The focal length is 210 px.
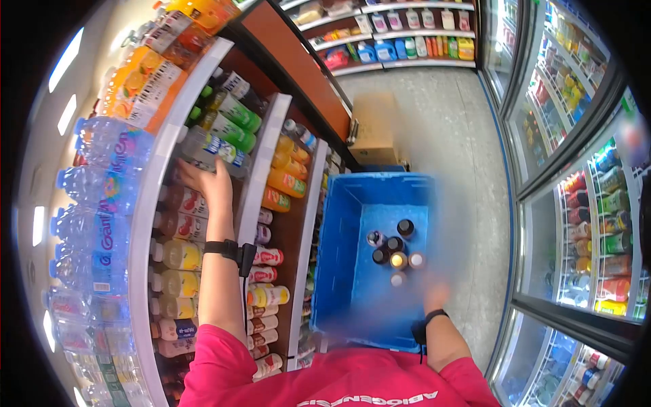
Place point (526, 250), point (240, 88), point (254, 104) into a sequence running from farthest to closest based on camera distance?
point (526, 250), point (254, 104), point (240, 88)

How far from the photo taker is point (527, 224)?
2.836 feet

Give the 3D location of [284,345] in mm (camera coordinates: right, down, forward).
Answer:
(-219, 495, 722)

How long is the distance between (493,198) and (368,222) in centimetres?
97.4

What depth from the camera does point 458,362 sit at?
0.848 feet

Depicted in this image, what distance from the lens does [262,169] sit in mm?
513

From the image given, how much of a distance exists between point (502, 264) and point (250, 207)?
147.1cm

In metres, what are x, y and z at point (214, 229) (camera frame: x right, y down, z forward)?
(-0.230, 0.013, 0.339)

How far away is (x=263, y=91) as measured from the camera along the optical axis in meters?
0.54

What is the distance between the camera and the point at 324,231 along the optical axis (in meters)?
0.77

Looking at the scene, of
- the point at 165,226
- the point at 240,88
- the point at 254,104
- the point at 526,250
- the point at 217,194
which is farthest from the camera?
the point at 526,250

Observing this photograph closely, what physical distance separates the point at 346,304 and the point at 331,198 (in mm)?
503

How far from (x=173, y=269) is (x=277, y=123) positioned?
469 millimetres

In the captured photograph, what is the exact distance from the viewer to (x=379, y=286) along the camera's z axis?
0.94m

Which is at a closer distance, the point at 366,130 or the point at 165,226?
the point at 165,226

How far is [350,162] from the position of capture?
1.07 meters

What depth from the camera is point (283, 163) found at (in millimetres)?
684

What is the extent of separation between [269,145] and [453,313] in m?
1.38

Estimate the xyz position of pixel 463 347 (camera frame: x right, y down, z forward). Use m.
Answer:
(0.244, 0.242, 0.298)

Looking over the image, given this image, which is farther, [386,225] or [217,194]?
[386,225]

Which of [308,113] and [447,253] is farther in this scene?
[447,253]

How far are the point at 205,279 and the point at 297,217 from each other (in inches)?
20.44

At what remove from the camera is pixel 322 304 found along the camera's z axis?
757 millimetres
